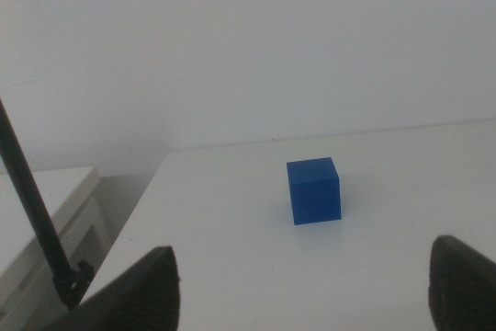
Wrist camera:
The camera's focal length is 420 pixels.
To center on the blue cube @ 313,191, the arm must translate right.
The straight-line distance between the gripper tips and the thin dark rod @ 33,211 is 389 mm.
